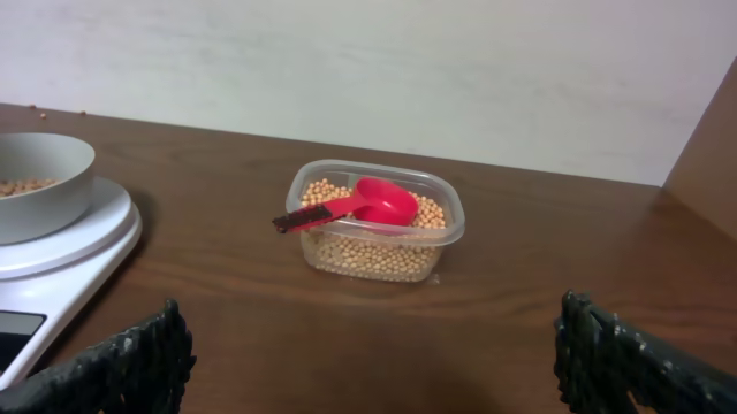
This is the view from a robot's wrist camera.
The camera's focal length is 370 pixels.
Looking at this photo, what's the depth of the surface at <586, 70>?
556 mm
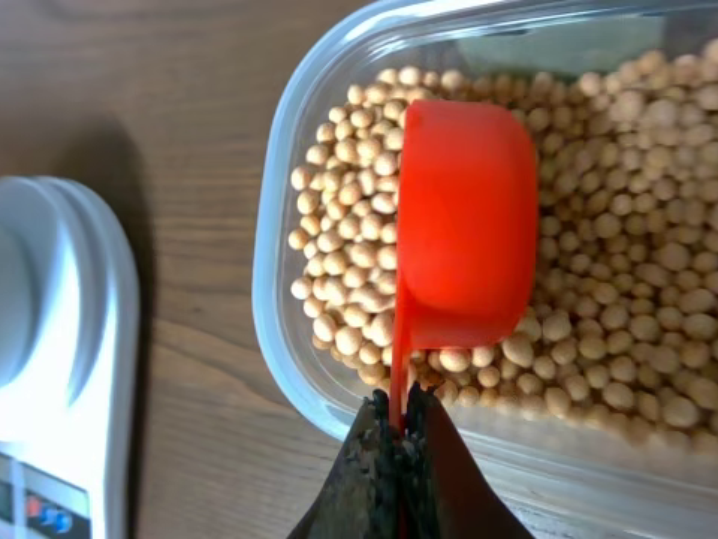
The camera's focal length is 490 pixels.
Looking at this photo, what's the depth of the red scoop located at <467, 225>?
93 mm
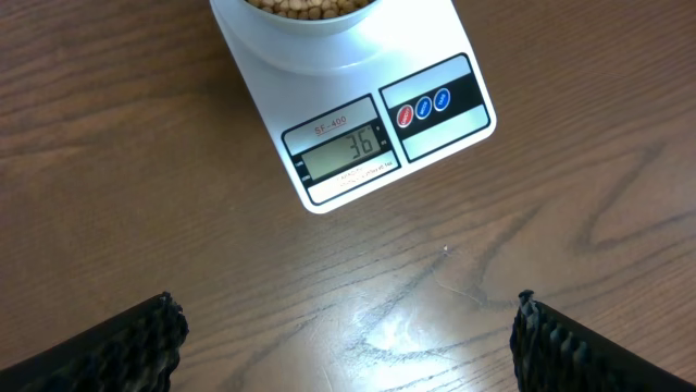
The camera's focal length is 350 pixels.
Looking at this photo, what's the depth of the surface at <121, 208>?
247 mm
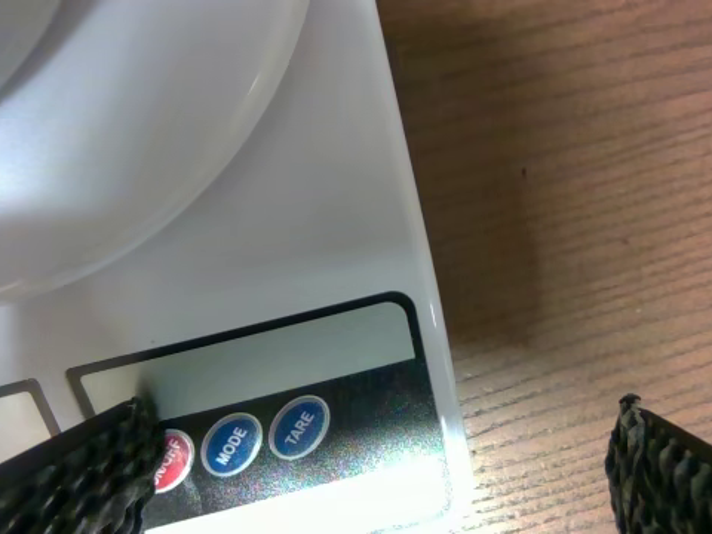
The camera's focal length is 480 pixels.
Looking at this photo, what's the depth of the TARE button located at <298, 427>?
100 mm
